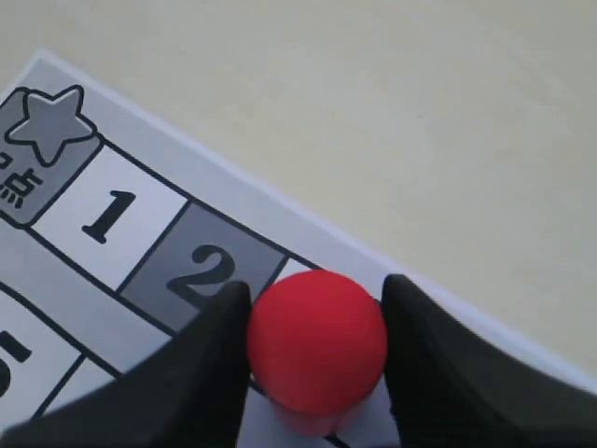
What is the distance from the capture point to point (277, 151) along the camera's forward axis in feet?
0.627

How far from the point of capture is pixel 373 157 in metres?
0.188

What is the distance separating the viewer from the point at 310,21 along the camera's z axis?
214mm

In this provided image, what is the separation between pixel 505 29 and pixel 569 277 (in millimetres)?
113

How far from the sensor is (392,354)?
0.349 ft

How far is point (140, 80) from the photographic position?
0.206 meters

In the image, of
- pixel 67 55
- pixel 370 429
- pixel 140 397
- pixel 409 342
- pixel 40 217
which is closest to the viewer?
pixel 140 397

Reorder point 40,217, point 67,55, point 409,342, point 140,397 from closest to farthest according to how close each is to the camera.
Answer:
point 140,397 < point 409,342 < point 40,217 < point 67,55

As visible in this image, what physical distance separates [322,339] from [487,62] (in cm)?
15.5

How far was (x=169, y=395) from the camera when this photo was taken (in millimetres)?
66

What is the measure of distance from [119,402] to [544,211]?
16.7 cm

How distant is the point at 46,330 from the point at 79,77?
0.111m

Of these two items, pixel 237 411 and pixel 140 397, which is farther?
pixel 237 411

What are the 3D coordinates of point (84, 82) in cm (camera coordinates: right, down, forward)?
(-9.5, -5.5, 20.7)

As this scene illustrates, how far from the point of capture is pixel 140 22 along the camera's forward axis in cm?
21.8

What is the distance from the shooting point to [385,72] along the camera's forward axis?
20.3 centimetres

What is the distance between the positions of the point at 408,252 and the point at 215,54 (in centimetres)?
12.3

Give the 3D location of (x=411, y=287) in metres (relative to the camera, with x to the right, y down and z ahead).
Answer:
(0.027, 0.019, 0.108)

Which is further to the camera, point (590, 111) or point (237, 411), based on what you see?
point (590, 111)

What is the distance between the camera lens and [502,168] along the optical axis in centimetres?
18.5

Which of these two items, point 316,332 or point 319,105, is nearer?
point 316,332

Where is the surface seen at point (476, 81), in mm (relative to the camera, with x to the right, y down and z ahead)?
(77, -54, 200)

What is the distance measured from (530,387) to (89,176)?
0.580 ft
